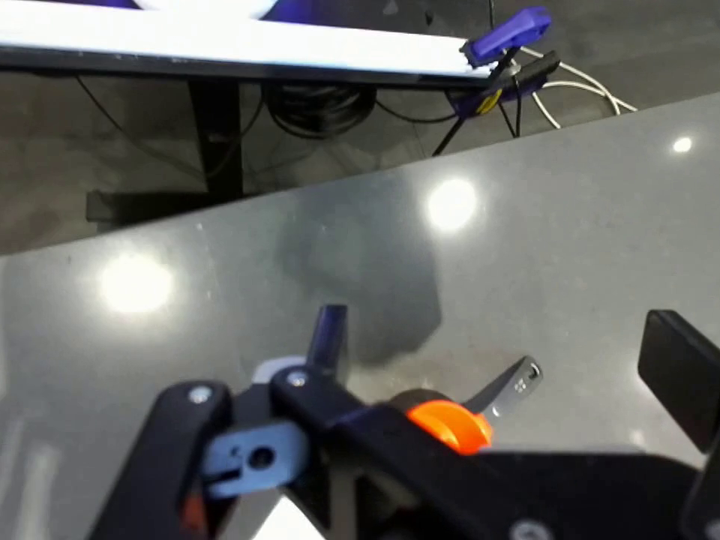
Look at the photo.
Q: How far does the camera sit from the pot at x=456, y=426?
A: About 13.7 in.
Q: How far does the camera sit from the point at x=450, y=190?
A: About 17.0 in.
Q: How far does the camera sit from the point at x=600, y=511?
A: About 3.2 in.
